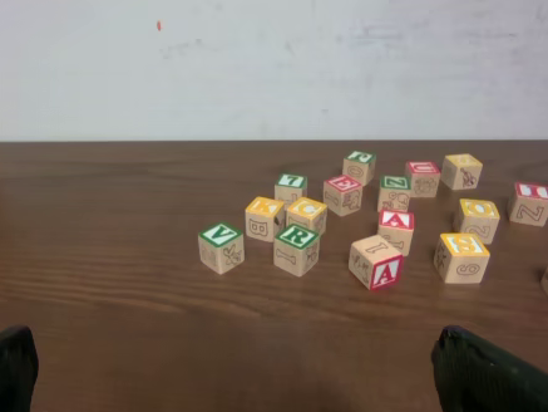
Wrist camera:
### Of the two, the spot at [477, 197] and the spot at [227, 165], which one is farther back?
spot at [227, 165]

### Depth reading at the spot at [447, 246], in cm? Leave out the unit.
34.9

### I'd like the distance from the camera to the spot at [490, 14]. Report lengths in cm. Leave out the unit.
53.0

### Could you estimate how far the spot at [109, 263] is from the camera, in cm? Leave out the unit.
37.3

